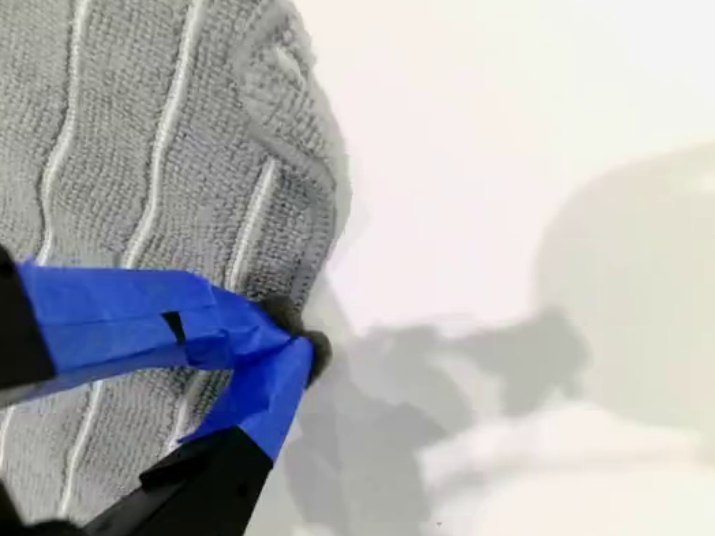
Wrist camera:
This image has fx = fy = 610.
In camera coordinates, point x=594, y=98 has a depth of 4.0 inches.
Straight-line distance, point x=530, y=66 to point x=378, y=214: 1.6 inches.
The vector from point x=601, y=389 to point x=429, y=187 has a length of 2.0 inches.
